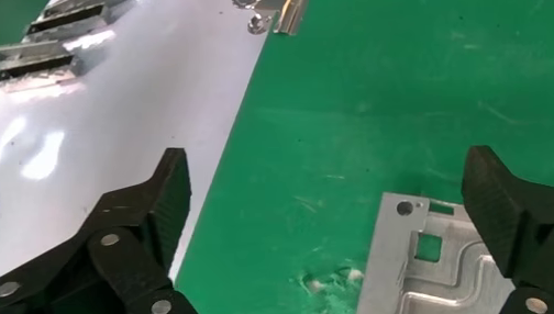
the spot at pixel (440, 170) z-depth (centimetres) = 26.7
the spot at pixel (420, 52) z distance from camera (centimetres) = 31.4
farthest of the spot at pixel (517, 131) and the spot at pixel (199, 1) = spot at pixel (199, 1)
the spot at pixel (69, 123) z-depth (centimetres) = 59.2
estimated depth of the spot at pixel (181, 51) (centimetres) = 58.0
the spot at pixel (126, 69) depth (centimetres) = 60.0
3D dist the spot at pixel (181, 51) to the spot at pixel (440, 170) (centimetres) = 39.9
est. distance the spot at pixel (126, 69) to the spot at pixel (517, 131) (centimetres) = 47.5
